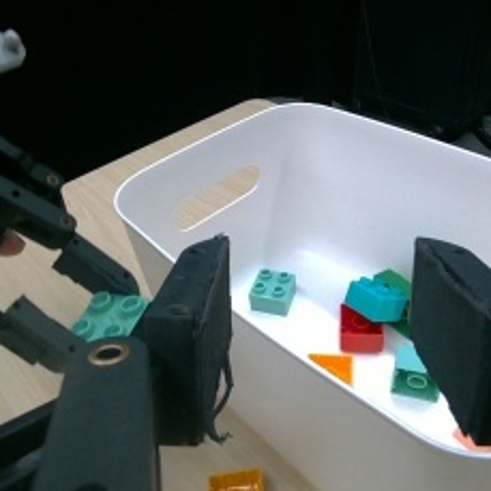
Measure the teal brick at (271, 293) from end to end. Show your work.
Actual size ≈ 3.6 cm
Opposite edges: (268, 312), (276, 270)
Size in the image = sqrt((276 - 268)^2 + (312 - 270)^2) = 43 px
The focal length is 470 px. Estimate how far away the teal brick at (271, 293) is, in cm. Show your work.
Depth = focal length * actual size / size in the image = 470 * 3.6 / 43 = 39.3 cm
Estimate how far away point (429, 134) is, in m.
1.83
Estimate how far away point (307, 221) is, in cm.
41.8
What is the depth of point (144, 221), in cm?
30.8
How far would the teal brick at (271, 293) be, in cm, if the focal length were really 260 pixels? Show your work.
Depth = focal length * actual size / size in the image = 260 * 3.6 / 43 = 21.8 cm
